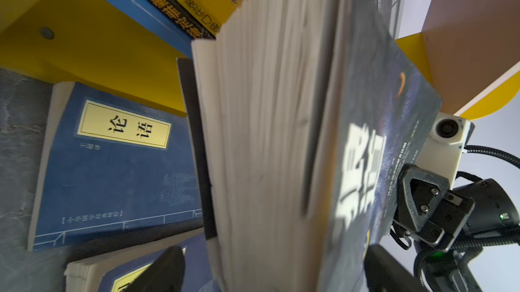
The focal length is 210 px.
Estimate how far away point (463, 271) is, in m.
0.272
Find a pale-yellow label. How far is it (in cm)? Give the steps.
Pixel: (105, 122)
Opposite edges: (121, 141), (129, 112)
Apparent size = sqrt((129 - 121)^2 + (141 - 112)^2) = 30 px
Physical size: about 3.0 cm
Distance = focal length * physical size / apparent size = 210 * 3.0 / 30 = 21.0 cm
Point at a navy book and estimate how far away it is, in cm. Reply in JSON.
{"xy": [117, 178], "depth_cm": 21.8}
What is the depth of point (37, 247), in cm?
16.3
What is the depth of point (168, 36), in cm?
14.3
